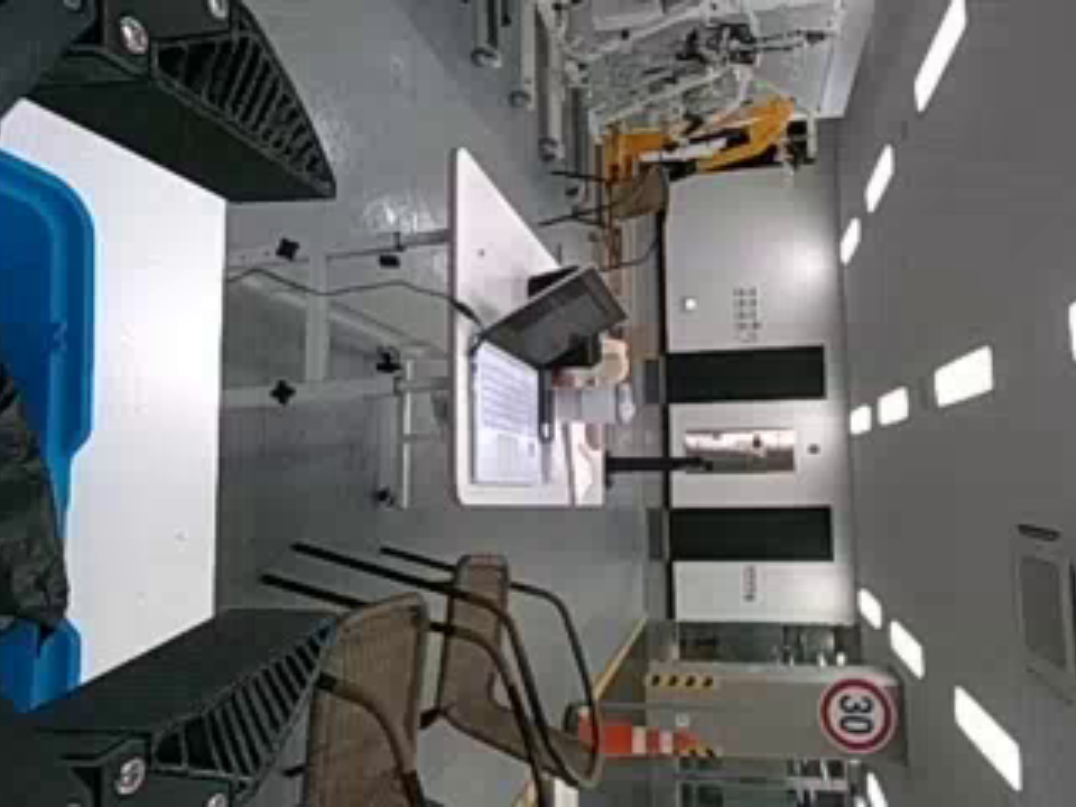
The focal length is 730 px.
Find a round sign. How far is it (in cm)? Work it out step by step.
Position in the image: (855, 707)
Opposite edges: (822, 717), (896, 717)
Size in pixels = 896 - 822 = 74 px
True size ≈ 43.3 cm
Depth = focal length × true size / size in pixels = 730 × 43.3 / 74 = 427.1 cm
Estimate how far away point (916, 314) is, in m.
6.23
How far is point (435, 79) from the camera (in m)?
2.85
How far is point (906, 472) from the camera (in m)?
6.76
